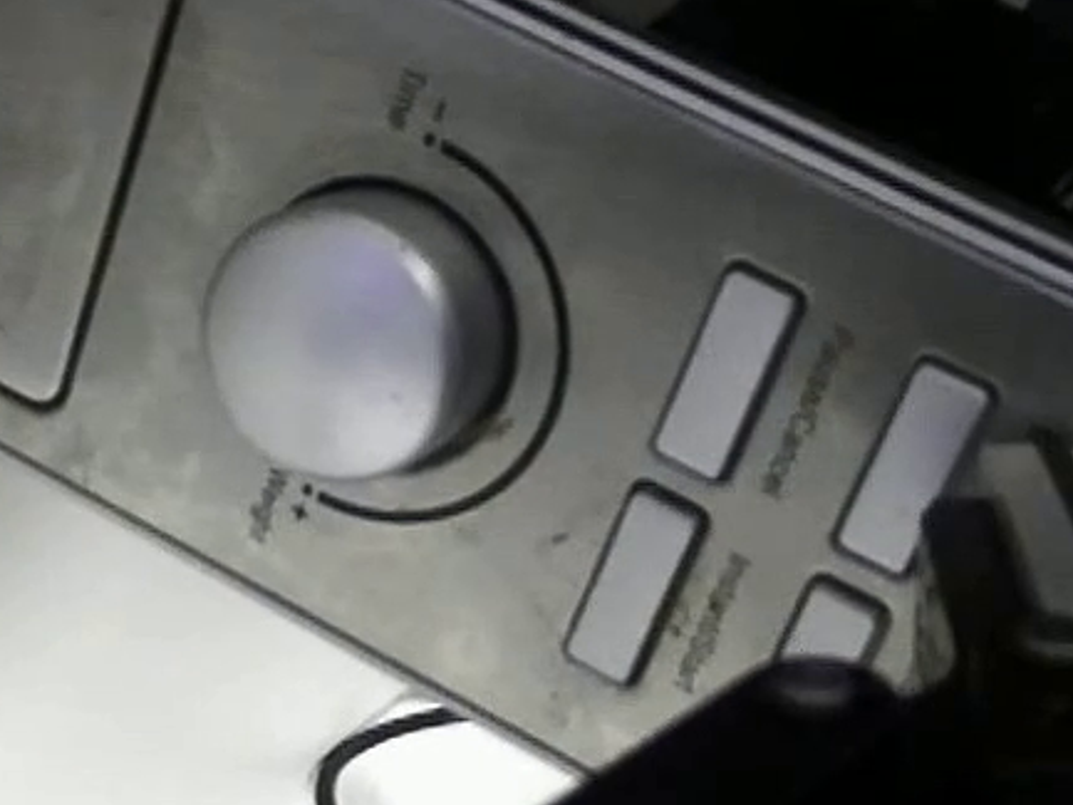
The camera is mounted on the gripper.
**I want to know how far the round knob is from the camera. (Unit: inches) Roughly is fine.**
7 inches

**Width of the round knob greater than 3 inches? Return a boolean.**
False

